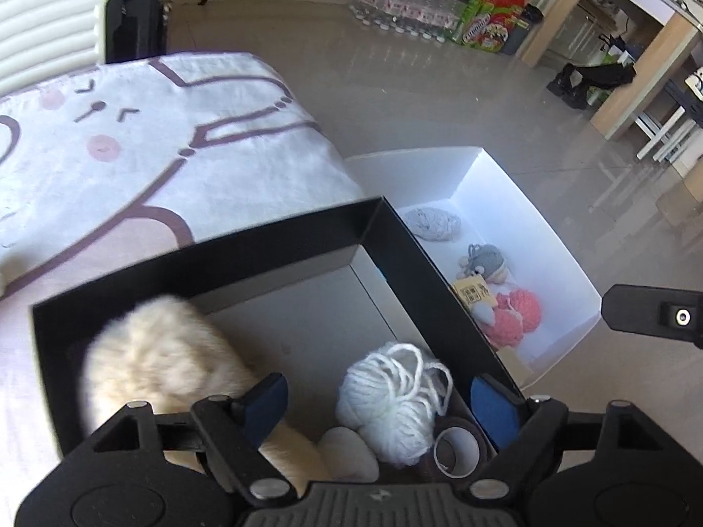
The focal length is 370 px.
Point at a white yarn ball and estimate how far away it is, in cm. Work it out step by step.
Pixel: (393, 394)
Opposite edges: (371, 449), (417, 348)
Span in pixels = √((417 − 371)² + (449 − 348)²) = 111 px
Real span ≈ 5.6 cm
Distance from the camera = focal length × real span / span in pixels = 370 × 5.6 / 111 = 18.7 cm
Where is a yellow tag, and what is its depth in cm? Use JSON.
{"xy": [473, 290], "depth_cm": 49.6}
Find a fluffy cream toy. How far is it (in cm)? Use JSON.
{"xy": [162, 356], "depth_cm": 12.4}
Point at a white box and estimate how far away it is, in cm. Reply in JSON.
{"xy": [464, 182], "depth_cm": 58.5}
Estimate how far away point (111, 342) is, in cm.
12.4
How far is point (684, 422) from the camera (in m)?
0.577
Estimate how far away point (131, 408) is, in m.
0.083
